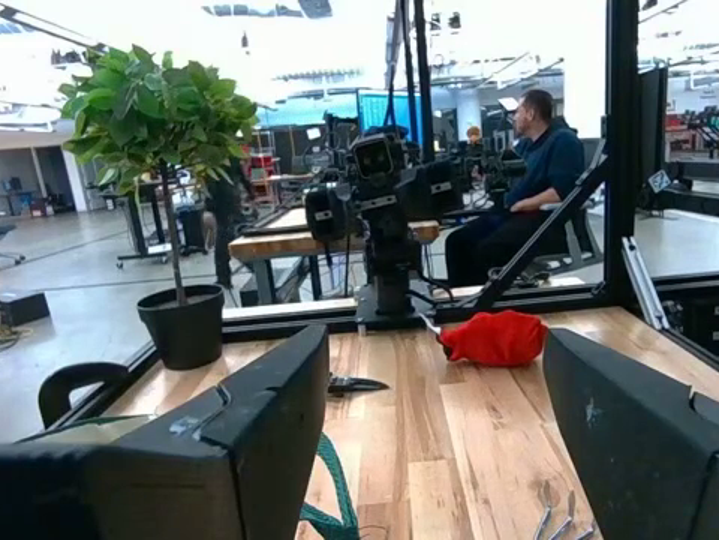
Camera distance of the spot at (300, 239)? 1.91 m
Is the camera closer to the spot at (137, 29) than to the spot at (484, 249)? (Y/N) N
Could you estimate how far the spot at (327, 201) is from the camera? 0.62 m
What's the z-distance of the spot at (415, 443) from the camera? 0.47 m
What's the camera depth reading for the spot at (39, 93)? 4.76 m
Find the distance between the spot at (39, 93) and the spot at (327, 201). 5.31 m
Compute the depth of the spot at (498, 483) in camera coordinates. 0.40 m
